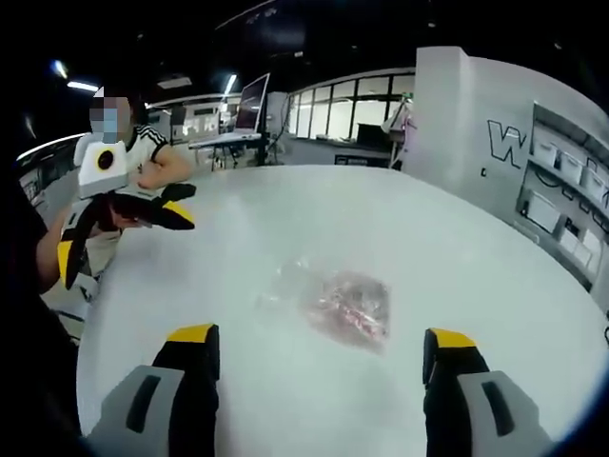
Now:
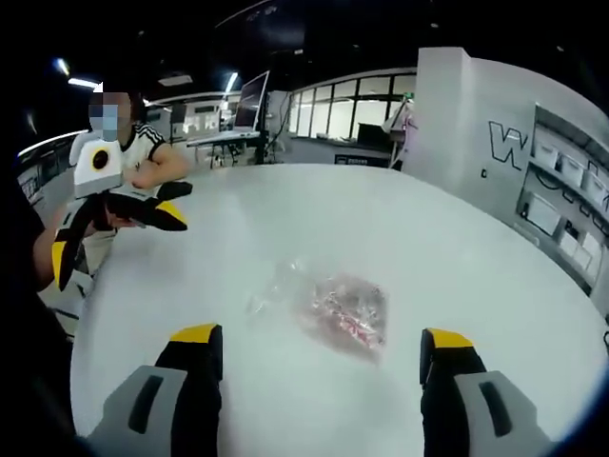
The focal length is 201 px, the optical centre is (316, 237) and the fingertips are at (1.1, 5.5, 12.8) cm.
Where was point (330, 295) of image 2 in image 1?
[336, 290]
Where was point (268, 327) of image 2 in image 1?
[276, 323]
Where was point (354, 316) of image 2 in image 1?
[359, 310]
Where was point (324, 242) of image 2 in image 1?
[328, 241]
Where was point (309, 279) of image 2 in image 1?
[316, 276]
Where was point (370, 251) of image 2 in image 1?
[372, 249]
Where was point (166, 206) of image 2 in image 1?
[172, 205]
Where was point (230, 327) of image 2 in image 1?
[231, 325]
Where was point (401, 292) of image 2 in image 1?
[403, 287]
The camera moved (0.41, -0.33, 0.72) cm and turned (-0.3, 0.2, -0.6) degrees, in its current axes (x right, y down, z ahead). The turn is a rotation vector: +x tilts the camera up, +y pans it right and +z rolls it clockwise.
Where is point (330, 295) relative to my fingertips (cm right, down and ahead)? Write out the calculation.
In image 1: (336, 290)
Lens distortion: small
Corrected for the turn = (336, 290) rotated by (0.3, -0.2, 0.6) degrees = (335, 289)
Parallax in y = 289 - 295 = -6 px, too small to triangulate
Estimated depth: about 20.4 cm
Right of the camera: about 1.5 cm
Down from the camera: about 6.1 cm
From the fingertips = (right, down, depth) - fingertips = (1.5, 6.1, 20.4) - (1.1, 5.5, 12.8) = (0.4, 0.6, 7.6) cm
Would the fingertips close on that exact spot? no
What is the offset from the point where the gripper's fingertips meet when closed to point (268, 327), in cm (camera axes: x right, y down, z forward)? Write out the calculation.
In image 1: (276, 323)
Lens distortion: small
Corrected for the turn = (276, 323) rotated by (0.3, -0.2, 0.6) degrees = (274, 321)
Parallax in x = 274 - 268 = 6 px, too small to triangulate
Estimated depth: about 16.0 cm
Right of the camera: about -4.2 cm
Down from the camera: about 7.9 cm
From the fingertips = (right, down, depth) - fingertips = (-4.2, 7.9, 16.0) - (1.1, 5.5, 12.8) = (-5.3, 2.4, 3.2) cm
Would the fingertips close on that exact spot? no
